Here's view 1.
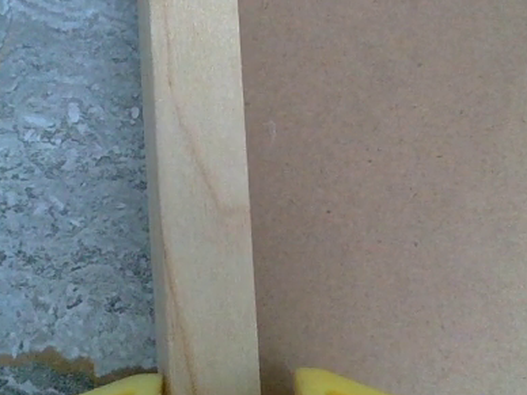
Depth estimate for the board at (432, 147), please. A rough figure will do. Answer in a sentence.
By my estimate, the board at (432, 147) is 12 cm from the camera.
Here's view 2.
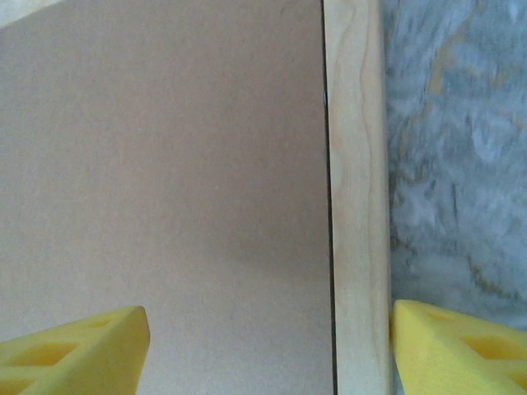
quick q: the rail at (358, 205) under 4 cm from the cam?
Nope
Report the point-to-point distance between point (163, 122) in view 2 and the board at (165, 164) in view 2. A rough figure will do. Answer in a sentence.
The board at (165, 164) in view 2 lies at a distance from point (163, 122) in view 2 of about 2 cm.
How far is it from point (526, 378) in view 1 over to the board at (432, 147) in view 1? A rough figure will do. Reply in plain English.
Straight-line distance, point (526, 378) in view 1 to the board at (432, 147) in view 1: 6 cm.
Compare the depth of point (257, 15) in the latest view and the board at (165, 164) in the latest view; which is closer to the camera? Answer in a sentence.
From the camera's viewpoint, the closer of point (257, 15) in the latest view and the board at (165, 164) in the latest view is point (257, 15) in the latest view.
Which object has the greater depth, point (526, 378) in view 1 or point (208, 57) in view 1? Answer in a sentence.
Ranking point (526, 378) in view 1 and point (208, 57) in view 1 by depth, the farther comes out as point (526, 378) in view 1.
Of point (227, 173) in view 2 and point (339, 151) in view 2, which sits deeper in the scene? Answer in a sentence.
From the camera's viewpoint, the farther of point (227, 173) in view 2 and point (339, 151) in view 2 is point (227, 173) in view 2.
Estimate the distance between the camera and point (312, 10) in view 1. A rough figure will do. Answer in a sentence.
The camera sees point (312, 10) in view 1 at a depth of 11 cm.
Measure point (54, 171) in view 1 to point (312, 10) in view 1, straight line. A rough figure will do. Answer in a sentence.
Measured in 3D, the distance from point (54, 171) in view 1 to point (312, 10) in view 1 is 6 cm.
